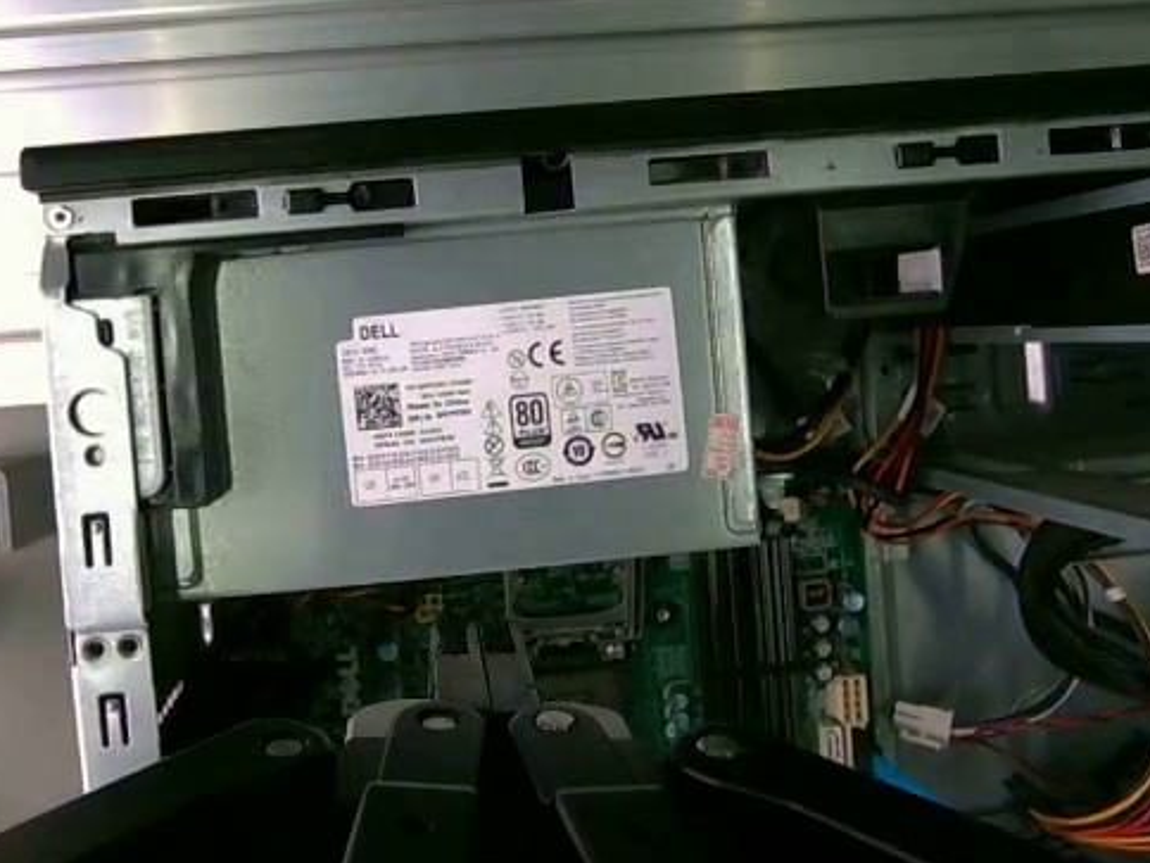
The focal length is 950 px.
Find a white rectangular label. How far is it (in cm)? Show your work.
Position in the image: (550, 391)
Edges: (344, 414), (677, 379)
Size in the image = √((677 − 344)² + (414 − 379)²) = 335 px
Real size ≈ 7.6 cm
Distance = focal length × real size / size in the image = 950 × 7.6 / 335 = 21.6 cm
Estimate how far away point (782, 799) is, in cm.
9.3
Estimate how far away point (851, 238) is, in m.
0.220
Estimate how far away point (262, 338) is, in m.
0.212
